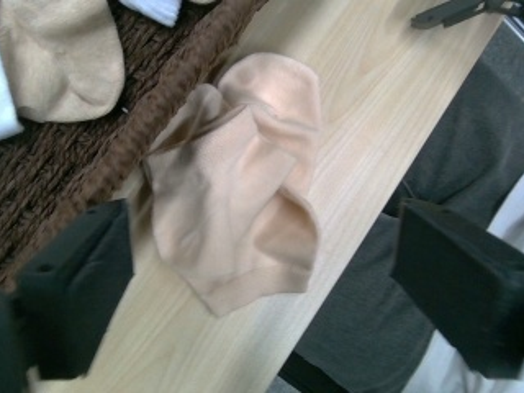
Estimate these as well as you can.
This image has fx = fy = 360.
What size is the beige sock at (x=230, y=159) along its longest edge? 0.152 meters.
